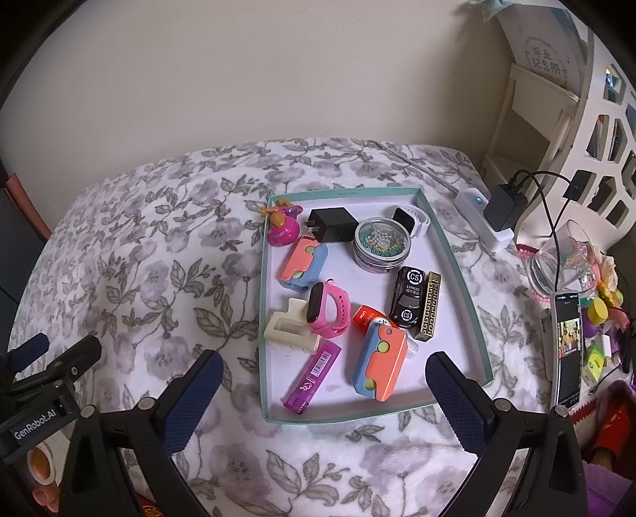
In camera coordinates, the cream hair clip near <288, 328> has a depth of 9.2 in.
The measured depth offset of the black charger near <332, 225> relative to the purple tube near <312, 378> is 2.2 in.
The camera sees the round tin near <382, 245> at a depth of 11.0 in.
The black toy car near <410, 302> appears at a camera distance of 9.7 in.
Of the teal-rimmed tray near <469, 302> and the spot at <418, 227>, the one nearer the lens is the teal-rimmed tray near <469, 302>.
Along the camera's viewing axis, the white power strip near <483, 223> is 12.2 in out.
